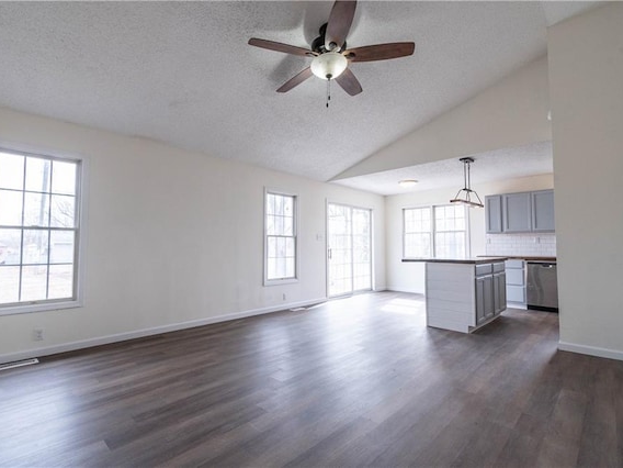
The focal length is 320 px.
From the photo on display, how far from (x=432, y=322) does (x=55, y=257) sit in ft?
16.2

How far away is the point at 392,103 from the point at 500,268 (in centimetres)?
320

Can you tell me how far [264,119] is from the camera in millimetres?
4456

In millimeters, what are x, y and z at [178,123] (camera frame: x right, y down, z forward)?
(-1752, -1448, 4195)

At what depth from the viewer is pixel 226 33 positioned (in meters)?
3.08

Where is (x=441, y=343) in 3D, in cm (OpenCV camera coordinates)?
(158, 132, 390)

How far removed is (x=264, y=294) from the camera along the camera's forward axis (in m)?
5.81

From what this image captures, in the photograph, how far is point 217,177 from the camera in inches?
204

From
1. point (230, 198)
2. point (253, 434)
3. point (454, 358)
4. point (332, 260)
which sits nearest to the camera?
point (253, 434)

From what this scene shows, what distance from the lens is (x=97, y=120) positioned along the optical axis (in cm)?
382

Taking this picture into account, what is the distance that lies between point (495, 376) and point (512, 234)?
4.65m

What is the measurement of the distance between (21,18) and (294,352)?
12.8 feet

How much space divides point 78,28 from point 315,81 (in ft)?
7.89

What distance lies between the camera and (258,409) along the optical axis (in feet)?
7.73

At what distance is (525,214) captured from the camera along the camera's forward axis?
6202 mm

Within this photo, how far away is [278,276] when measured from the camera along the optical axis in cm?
614

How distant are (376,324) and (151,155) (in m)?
4.06

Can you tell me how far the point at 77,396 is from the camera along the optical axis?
2.58m

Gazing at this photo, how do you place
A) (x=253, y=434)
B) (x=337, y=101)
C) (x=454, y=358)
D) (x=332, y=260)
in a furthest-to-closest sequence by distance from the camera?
(x=332, y=260)
(x=337, y=101)
(x=454, y=358)
(x=253, y=434)

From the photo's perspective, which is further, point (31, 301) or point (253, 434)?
point (31, 301)

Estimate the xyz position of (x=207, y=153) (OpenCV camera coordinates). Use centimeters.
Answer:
(-163, -127, 503)

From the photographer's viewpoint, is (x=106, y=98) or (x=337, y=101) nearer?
(x=106, y=98)

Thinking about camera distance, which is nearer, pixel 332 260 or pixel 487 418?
pixel 487 418
